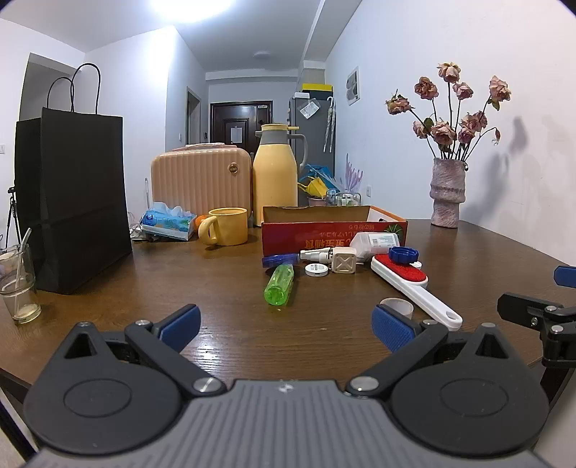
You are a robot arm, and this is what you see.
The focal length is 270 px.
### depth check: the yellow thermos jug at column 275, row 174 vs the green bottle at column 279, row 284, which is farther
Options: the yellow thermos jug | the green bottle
the yellow thermos jug

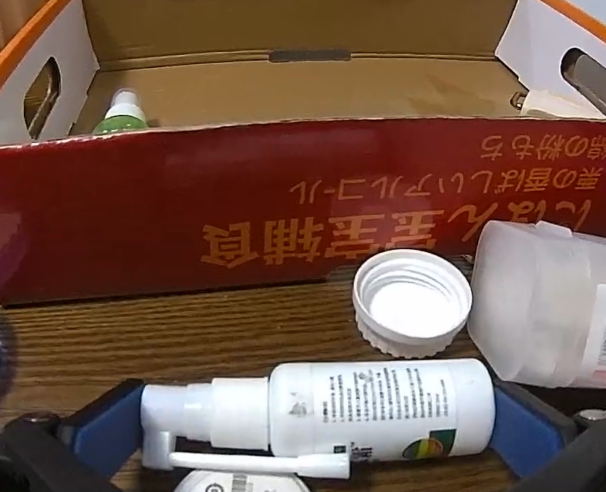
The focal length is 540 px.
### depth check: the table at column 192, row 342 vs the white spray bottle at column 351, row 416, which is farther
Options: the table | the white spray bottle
the table

